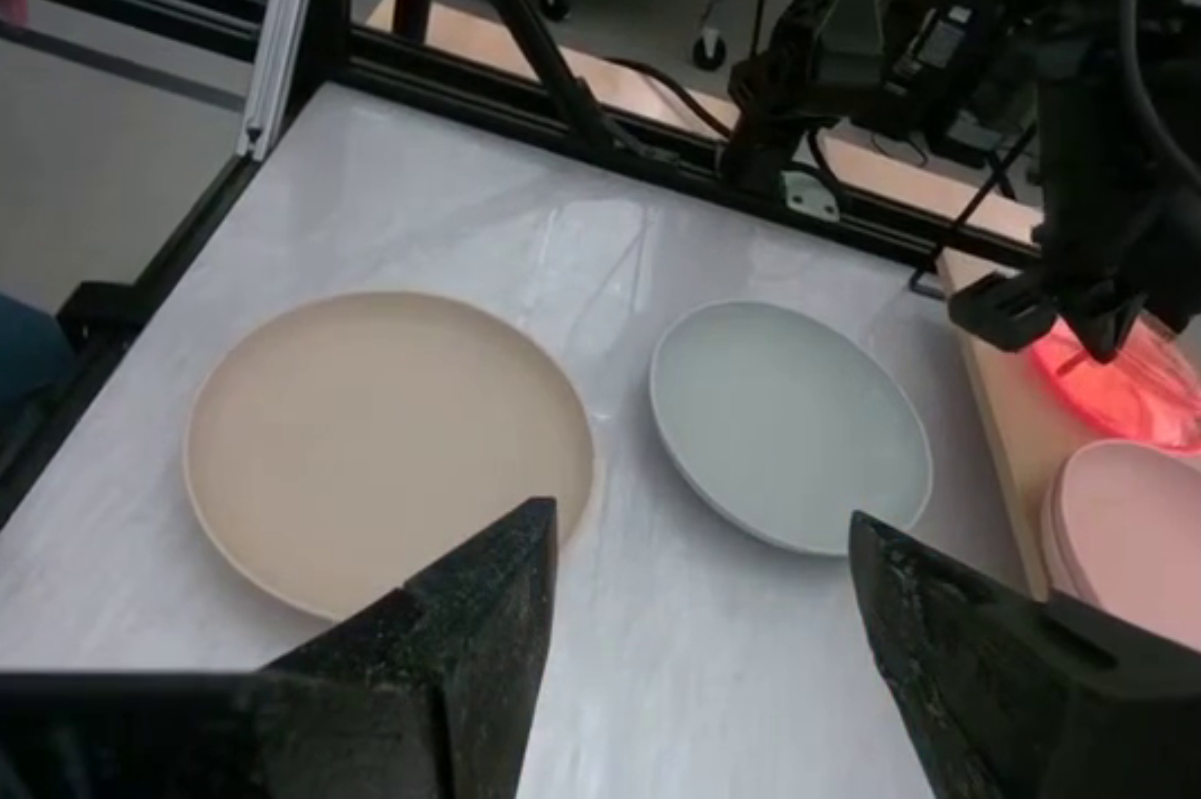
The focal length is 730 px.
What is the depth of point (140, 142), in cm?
149.8
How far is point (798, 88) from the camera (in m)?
0.527
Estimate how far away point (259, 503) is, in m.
0.340
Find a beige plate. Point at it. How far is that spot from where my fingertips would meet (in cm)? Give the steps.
Where the fingertips would meet: at (692, 523), depth ~ 10.9 cm
Beige plate: at (387, 418), depth ~ 38.9 cm
Ahead = object depth - fingertip depth = 38.9 - 10.9 = 28.0 cm
Right of the fingertips ~ -13.5 cm
Down from the fingertips ~ -0.8 cm
Total distance = sqrt(ahead**2 + right**2 + down**2) = sqrt(28.0**2 + (-13.5)**2 + (-0.8)**2) = 31.1 cm
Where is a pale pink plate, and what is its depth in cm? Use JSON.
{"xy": [1166, 550], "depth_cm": 44.4}
